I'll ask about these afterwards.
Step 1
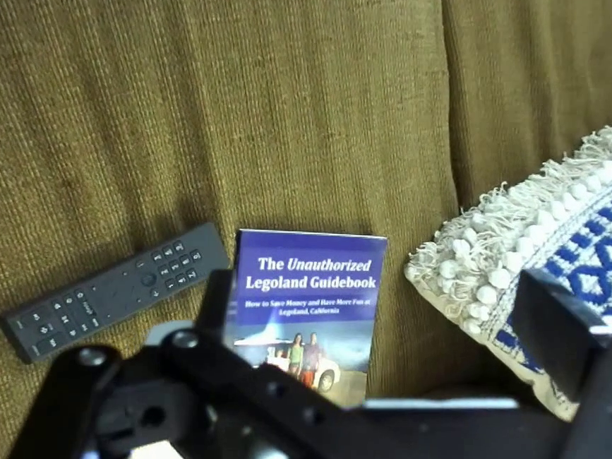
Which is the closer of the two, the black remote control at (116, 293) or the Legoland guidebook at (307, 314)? black remote control
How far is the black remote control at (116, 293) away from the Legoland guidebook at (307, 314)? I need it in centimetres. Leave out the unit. 18.2
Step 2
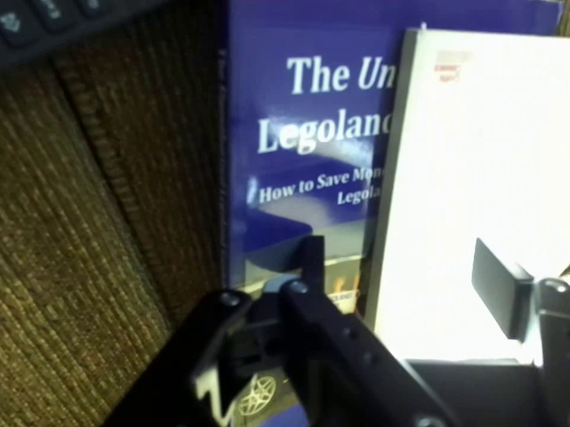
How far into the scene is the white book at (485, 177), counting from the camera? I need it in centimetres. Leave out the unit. 18.9
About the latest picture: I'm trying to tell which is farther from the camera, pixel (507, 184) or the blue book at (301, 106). pixel (507, 184)
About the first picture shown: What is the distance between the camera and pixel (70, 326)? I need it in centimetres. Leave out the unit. 39.5
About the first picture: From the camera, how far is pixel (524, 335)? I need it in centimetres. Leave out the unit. 15.9
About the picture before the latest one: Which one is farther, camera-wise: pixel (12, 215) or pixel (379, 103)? pixel (379, 103)
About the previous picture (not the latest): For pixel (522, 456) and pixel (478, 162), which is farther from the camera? pixel (478, 162)
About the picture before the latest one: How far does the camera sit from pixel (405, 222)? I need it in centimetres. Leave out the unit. 55.3
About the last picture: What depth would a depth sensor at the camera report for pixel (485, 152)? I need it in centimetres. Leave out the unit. 18.2
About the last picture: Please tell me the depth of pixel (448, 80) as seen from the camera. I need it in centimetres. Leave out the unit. 15.6
